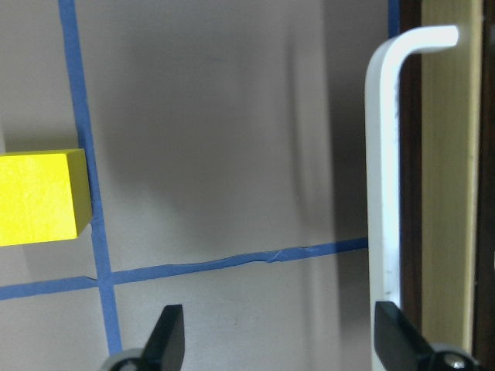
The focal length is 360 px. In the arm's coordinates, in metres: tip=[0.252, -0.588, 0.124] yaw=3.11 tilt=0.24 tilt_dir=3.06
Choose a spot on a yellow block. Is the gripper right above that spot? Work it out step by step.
Yellow block: pixel (45, 201)
Spot straight below the gripper: (228, 240)
Gap right in the picture: about -0.115 m
Gap up in the picture: about 0.046 m
Picture right, in the arm's axes = (cos(yaw), sin(yaw)) = (cos(3.11), sin(3.11)) = (-1.000, 0.032)
Picture up, in the arm's axes = (-sin(yaw), cos(yaw)) = (-0.032, -1.000)
Move = gap right * picture right + gap up * picture up = -0.115 * (-1.000, 0.032) + 0.046 * (-0.032, -1.000) = (0.114, -0.050) m
Goal = tip + move = (0.252, -0.588) + (0.114, -0.050) = (0.366, -0.638) m
Length of the move = sqrt(0.114^2 + (-0.050)^2) = 0.124 m
Lined up (within 0.02 m)? 0.124 >= 0.02, so no
